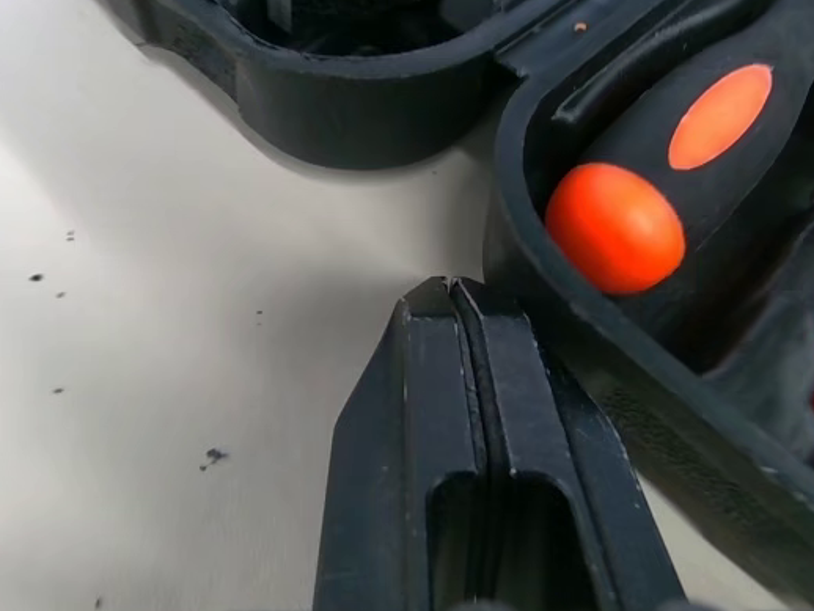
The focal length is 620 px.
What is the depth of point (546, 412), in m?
0.064
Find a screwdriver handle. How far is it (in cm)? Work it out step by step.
Pixel: (695, 143)
Opposite edges: (664, 79), (761, 175)
Size in the image = √((761 - 664)² + (175 - 79)²) = 136 px
Physical size ≈ 2.2 cm
Distance = focal length × physical size / size in the image = 620 × 2.2 / 136 = 10.0 cm
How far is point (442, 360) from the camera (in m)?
0.069
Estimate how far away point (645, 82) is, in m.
0.107
